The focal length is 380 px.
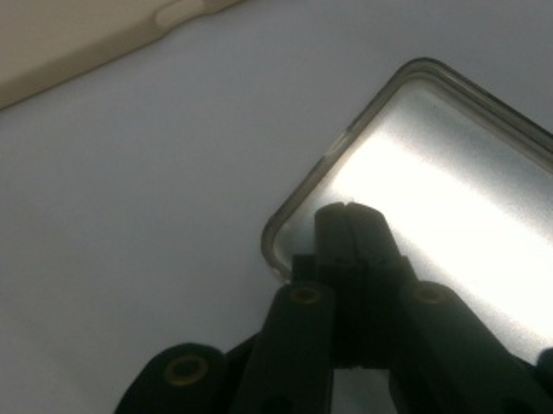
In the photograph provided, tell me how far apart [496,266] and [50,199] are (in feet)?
0.482

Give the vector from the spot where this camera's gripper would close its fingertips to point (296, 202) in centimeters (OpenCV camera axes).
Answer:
(-1.3, -0.8, 0.8)

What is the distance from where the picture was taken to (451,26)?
0.118 m

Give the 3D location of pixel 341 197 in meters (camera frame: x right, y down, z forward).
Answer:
(0.020, -0.003, 0.117)

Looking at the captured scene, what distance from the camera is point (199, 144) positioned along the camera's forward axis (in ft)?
0.424

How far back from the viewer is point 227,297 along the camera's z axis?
0.389 feet

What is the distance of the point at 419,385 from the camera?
0.193 ft

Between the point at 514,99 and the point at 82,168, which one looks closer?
the point at 514,99

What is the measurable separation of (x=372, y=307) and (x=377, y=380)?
23 mm

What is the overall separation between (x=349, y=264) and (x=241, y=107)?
0.246ft

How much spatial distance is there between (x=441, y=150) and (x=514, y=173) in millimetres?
22

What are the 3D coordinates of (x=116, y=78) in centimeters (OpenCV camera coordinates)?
(-5.7, -4.6, 14.0)

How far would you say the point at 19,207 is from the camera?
13.9 cm

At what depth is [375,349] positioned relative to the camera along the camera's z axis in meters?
0.075

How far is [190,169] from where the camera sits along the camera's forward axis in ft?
0.421

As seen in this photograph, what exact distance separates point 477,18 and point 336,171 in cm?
6.9

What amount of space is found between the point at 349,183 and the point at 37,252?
0.108 m

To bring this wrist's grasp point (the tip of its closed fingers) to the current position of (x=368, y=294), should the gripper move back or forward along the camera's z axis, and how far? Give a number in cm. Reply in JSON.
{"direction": "back", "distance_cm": 3.7}

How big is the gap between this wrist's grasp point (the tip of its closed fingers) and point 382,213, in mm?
14

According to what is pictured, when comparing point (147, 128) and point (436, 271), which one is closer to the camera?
point (436, 271)

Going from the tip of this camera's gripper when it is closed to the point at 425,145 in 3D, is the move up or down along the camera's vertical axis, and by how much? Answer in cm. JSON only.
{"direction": "up", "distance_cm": 2.6}

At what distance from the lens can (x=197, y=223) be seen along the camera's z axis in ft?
0.409

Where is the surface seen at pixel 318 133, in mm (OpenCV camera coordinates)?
(14, -24, 121)

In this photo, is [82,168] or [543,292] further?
[82,168]

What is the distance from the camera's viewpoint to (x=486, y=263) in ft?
0.342
